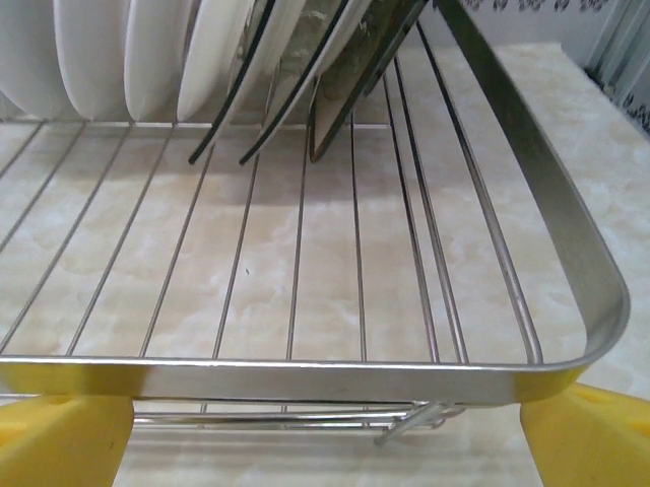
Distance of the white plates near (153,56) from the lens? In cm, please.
21.1
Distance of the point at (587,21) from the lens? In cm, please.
39.7
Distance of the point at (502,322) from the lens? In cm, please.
20.0
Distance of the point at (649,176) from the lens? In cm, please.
27.6
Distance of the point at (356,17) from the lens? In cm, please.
16.6
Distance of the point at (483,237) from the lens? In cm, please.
23.7
